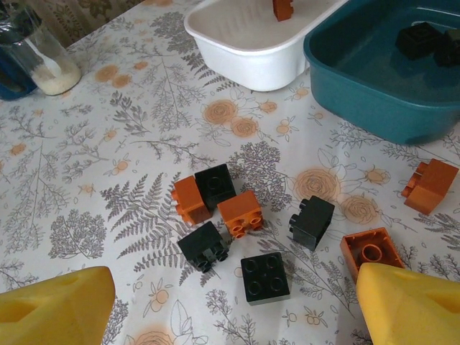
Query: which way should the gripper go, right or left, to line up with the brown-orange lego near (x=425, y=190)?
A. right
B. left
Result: A
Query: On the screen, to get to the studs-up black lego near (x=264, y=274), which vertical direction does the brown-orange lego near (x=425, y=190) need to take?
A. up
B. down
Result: B
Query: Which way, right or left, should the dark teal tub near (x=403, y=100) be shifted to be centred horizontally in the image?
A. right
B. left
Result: B
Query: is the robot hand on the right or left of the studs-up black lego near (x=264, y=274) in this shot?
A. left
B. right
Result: A
